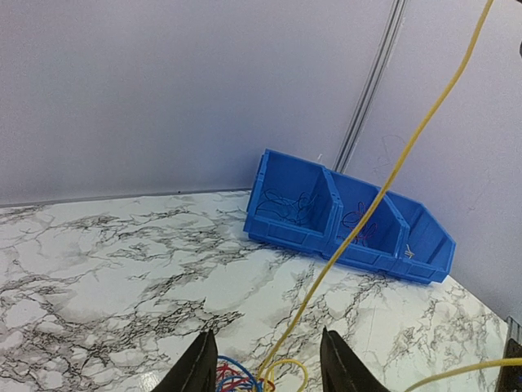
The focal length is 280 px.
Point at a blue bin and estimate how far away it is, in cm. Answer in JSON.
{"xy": [294, 207], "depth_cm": 66.5}
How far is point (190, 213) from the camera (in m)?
0.528
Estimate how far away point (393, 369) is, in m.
0.318
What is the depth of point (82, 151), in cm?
42.8
